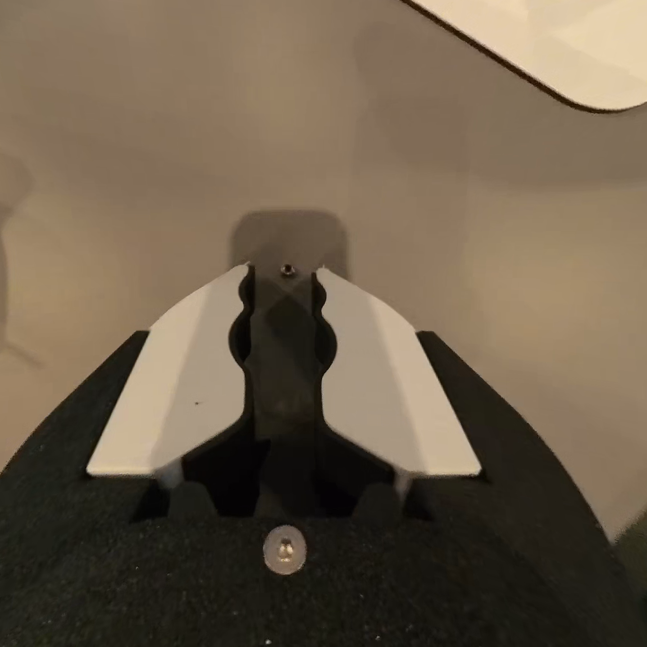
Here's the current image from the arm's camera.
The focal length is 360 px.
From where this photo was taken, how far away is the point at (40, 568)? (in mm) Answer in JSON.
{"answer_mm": 48}
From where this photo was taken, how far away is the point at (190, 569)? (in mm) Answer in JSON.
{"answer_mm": 47}
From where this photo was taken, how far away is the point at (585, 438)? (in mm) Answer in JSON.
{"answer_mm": 144}
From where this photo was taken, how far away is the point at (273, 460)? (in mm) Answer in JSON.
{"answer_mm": 133}
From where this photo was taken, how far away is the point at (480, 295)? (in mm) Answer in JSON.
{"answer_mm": 152}
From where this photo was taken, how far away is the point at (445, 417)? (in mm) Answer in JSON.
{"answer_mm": 76}
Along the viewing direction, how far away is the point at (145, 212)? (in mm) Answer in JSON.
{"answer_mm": 147}
